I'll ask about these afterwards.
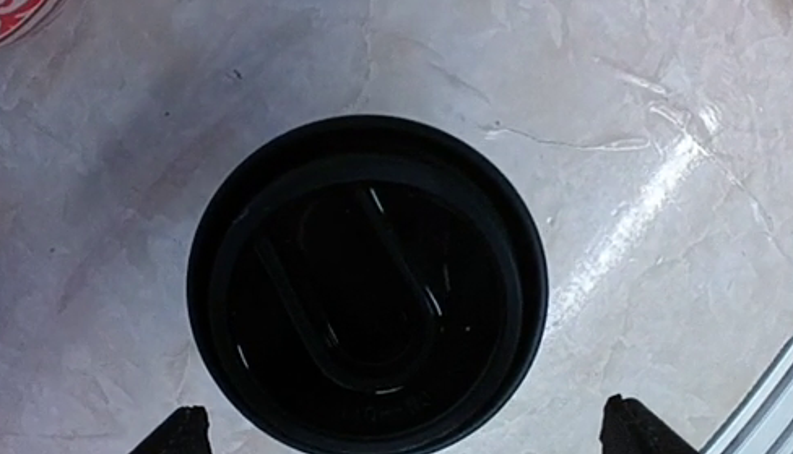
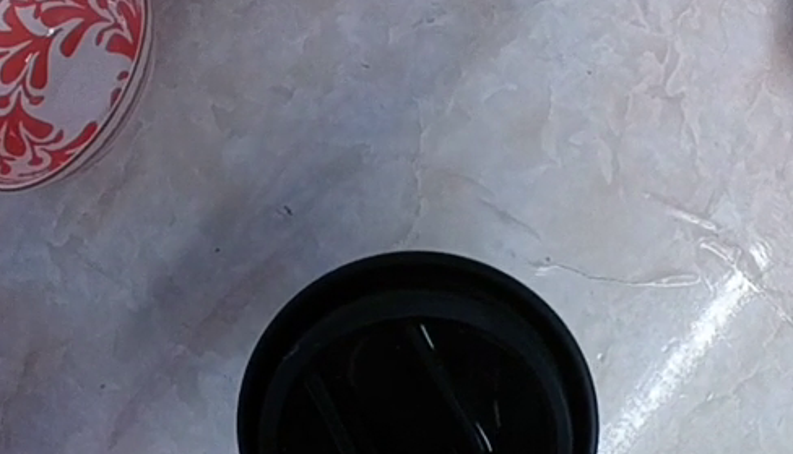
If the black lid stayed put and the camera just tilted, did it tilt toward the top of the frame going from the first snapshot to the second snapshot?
Yes.

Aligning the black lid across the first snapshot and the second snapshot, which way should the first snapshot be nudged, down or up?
Down.

